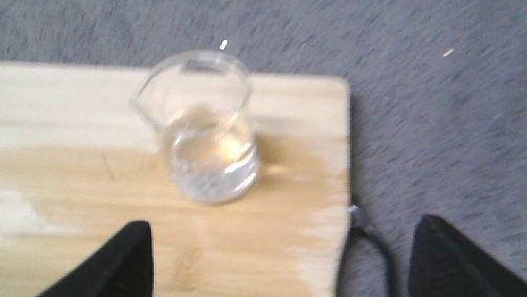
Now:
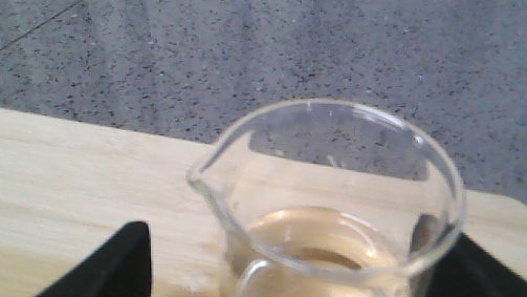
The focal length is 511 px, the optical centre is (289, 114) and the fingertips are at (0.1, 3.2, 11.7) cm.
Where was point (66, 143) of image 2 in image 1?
[63, 81]
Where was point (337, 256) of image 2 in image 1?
[214, 123]
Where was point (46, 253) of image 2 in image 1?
[73, 144]
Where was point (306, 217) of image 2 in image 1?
[194, 110]
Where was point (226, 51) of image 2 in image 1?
out of view
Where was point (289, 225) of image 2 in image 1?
[187, 116]
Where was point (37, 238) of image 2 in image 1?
[65, 137]
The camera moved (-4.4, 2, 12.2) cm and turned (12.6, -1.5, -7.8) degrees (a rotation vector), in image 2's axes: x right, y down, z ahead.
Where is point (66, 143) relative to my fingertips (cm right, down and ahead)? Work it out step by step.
Match in image 1: (63, 81)
Lens distortion: small, but there's too little parallax to triangulate reliably
Estimated depth ≈ 19.4 cm
Right of the camera = (x − centre x) × depth ÷ focal length = (66 − 289) × 19.4 ÷ 511 = -8.5 cm
Down from the camera = (y − centre y) × depth ÷ focal length = (143 − 114) × 19.4 ÷ 511 = 1.1 cm
Offset = (right, down, depth) − fingertips = (-8.5, 1.1, 19.4) − (0.1, 3.2, 11.7) = (-8.6, -2.1, 7.7) cm
Between the fingers? no
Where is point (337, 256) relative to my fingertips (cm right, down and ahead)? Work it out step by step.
Match in image 1: (214, 123)
Lens distortion: small
With the camera's turn undone = (214, 123) rotated by (-12.6, 1.5, 7.8) degrees = (218, 227)
Disparity in x = 218 − 337 = -119 px
Pixels from centre = 218 − 289 = -71 px
Depth = (focal length × move right − pixels from centre × move ahead) ÷ disparity = (511 × (-4.4) − (-71) × 12.2) ÷ (-119) = (-2248.4 − (-866.2)) ÷ (-119) = -1382.2 ÷ (-119) = 11.6 cm
Right of the camera = (x − centre x) × depth ÷ focal length = (337 − 289) × 11.6 ÷ 511 = 1.1 cm
Down from the camera = (y − centre y) × depth ÷ focal length = (256 − 114) × 11.6 ÷ 511 = 3.2 cm
Offset = (right, down, depth) − fingertips = (1.1, 3.2, 11.6) − (0.1, 3.2, 11.7) = (1.0, 0.0, -0.1) cm
Between the fingers? yes
